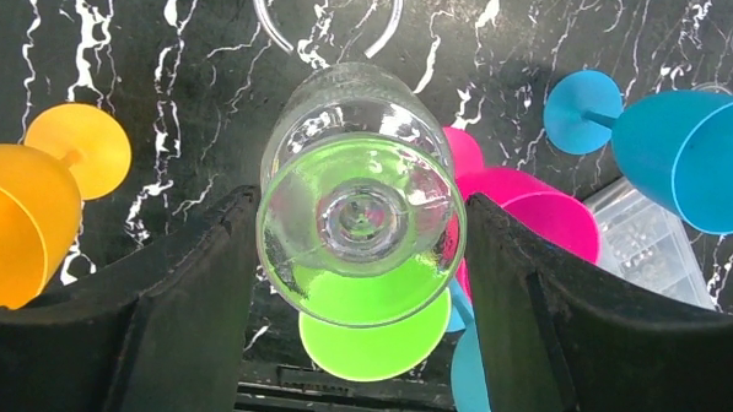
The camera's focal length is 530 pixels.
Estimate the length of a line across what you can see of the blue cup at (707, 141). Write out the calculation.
Physical span ≈ 8.1 cm
Edges: (695, 227), (714, 94)
Apparent span = sqrt((714 - 695)^2 + (227 - 94)^2) = 134 px
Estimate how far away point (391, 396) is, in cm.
51.1
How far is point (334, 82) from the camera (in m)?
0.181
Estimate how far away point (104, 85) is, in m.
0.388
